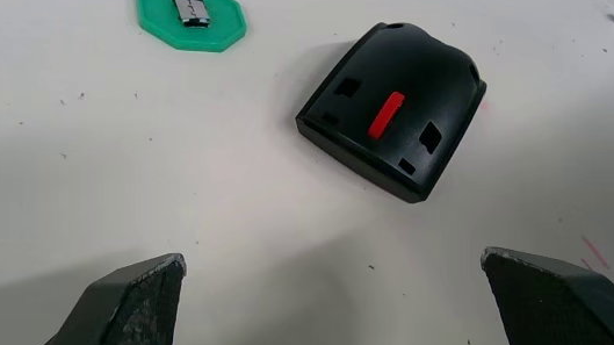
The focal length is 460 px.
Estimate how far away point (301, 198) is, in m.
0.162
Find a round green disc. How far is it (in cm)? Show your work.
Pixel: (156, 8)
Opposite edges: (137, 10), (244, 20)
Size in pixels = sqrt((244 - 137)**2 + (20 - 10)**2) = 107 px
Actual size ~ 4.4 cm
Depth = focal length * actual size / size in pixels = 460 * 4.4 / 107 = 18.9 cm
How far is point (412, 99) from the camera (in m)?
0.173
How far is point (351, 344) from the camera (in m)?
0.137
